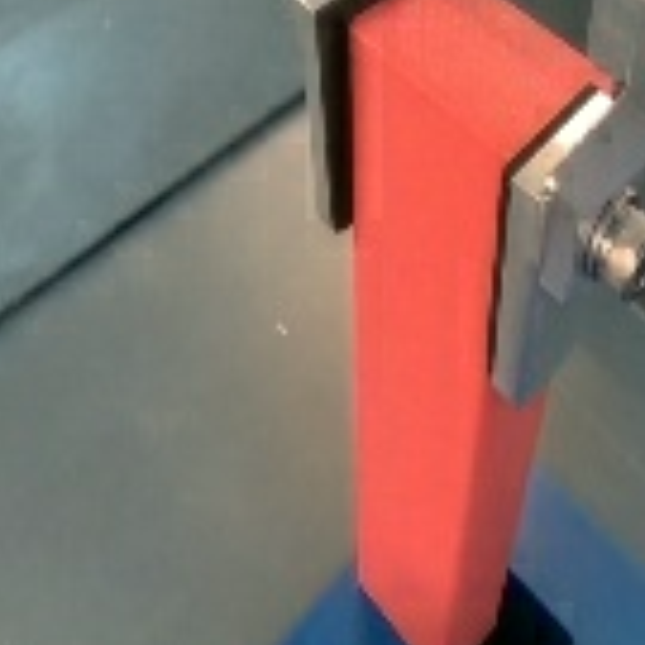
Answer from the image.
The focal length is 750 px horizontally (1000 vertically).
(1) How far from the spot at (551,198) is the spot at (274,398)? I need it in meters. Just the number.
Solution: 0.247
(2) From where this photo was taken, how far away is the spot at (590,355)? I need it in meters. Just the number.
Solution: 0.337
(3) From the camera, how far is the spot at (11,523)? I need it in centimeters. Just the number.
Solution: 32.9
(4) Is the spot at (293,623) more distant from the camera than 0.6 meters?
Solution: no
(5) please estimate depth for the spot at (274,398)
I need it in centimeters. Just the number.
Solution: 34.4
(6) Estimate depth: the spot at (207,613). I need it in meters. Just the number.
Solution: 0.298
